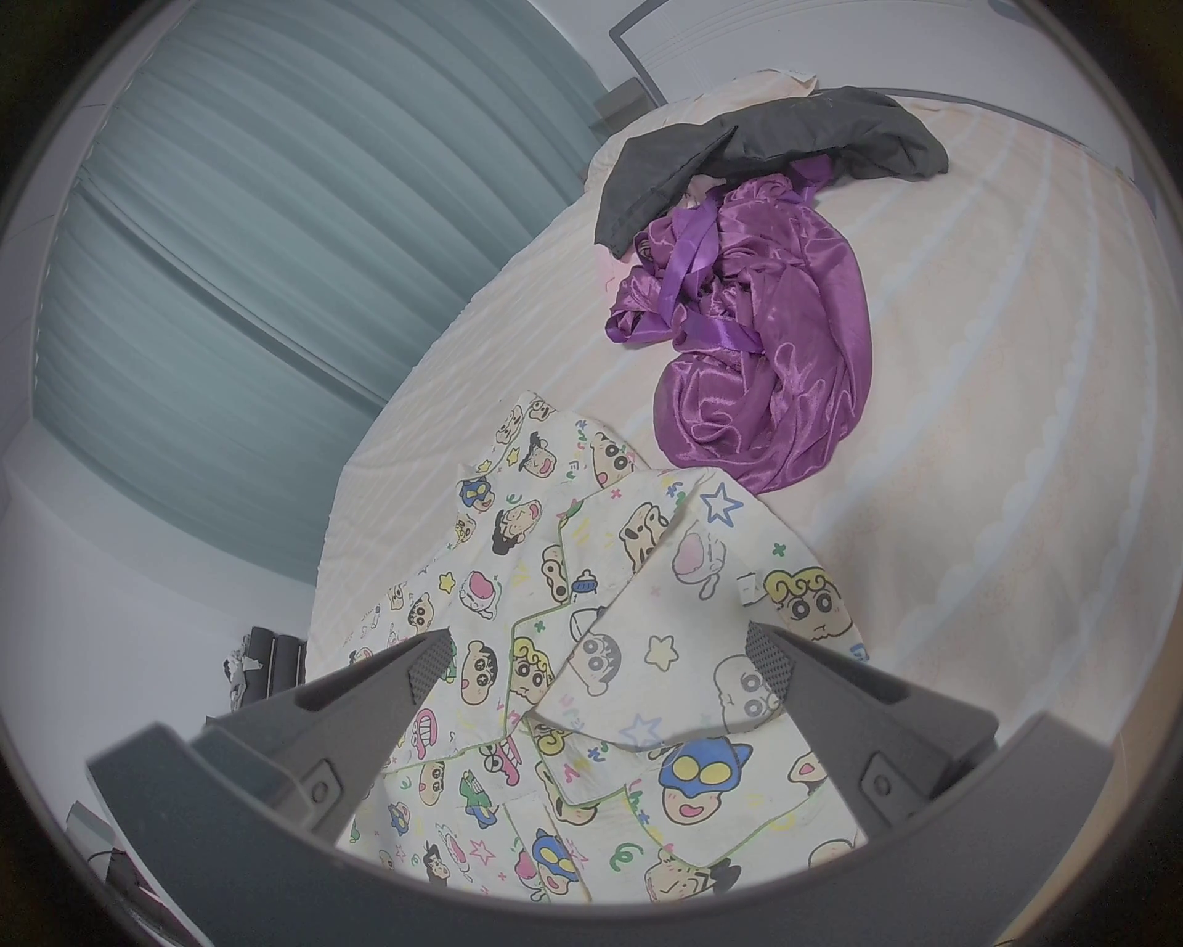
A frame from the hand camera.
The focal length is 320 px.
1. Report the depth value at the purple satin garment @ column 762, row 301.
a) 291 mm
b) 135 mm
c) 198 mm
c
